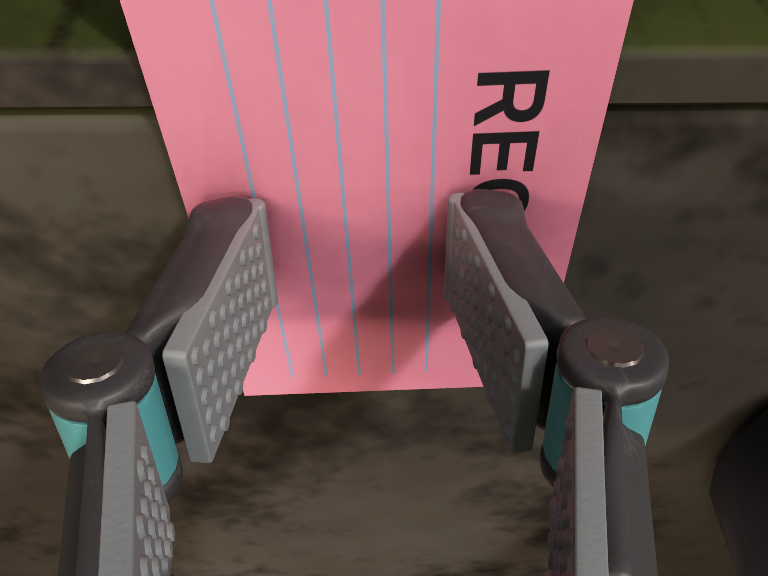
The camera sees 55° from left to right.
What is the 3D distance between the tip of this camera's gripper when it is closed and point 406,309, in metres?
0.031

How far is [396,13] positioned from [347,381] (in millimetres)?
101

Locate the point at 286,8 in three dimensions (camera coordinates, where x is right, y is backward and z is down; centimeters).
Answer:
(-1.4, -11.0, -4.2)

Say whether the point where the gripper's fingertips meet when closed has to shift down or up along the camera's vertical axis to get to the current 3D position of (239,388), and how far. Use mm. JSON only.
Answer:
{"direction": "down", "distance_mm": 18}

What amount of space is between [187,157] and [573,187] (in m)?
0.071

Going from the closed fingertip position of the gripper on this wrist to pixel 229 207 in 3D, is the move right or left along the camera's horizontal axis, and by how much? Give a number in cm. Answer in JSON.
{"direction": "left", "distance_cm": 2.3}

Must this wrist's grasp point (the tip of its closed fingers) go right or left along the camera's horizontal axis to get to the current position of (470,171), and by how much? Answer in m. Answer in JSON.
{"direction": "right", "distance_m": 0.020}

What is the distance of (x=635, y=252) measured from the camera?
0.156 meters

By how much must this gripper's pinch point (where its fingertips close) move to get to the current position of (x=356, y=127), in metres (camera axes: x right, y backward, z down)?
(0.000, 0.010, -0.027)

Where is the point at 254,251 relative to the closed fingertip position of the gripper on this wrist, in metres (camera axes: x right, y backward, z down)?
(-0.019, 0.004, -0.006)

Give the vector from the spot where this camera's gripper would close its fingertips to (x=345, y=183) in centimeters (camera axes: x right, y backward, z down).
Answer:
(-0.3, 0.0, -1.8)

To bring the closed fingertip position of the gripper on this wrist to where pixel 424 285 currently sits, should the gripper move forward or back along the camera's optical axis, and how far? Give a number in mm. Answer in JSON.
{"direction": "forward", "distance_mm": 23}

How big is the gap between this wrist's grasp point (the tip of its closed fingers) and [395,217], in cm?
1.6

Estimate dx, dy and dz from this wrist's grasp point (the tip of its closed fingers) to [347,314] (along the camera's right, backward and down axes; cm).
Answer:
(-0.4, -3.0, 0.7)

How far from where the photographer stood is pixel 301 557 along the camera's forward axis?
283mm

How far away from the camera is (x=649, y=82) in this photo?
0.124 meters

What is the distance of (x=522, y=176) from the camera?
13.6 cm

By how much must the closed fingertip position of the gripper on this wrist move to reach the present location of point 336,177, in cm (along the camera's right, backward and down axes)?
(-0.4, 0.1, -1.9)

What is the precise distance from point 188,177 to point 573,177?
2.78 inches

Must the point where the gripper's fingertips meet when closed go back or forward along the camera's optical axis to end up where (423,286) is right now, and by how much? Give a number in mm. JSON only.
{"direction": "forward", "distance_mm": 23}
